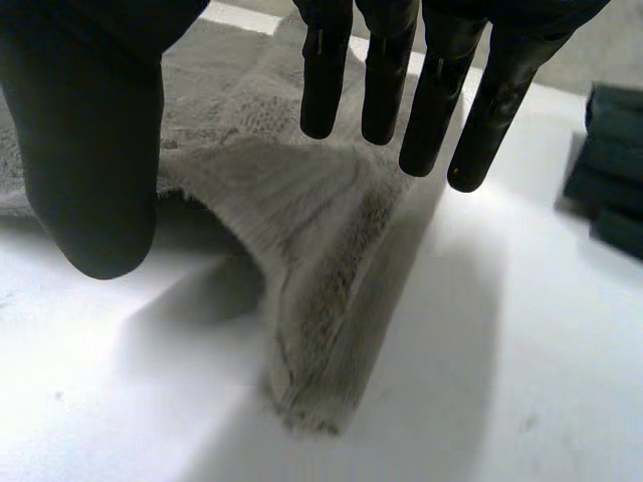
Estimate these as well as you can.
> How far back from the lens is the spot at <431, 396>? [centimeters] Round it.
13
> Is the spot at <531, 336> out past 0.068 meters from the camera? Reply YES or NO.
YES
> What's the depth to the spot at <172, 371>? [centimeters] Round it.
12
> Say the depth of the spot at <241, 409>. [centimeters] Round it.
12
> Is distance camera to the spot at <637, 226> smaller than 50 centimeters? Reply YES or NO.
YES
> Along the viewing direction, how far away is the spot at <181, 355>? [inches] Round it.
5
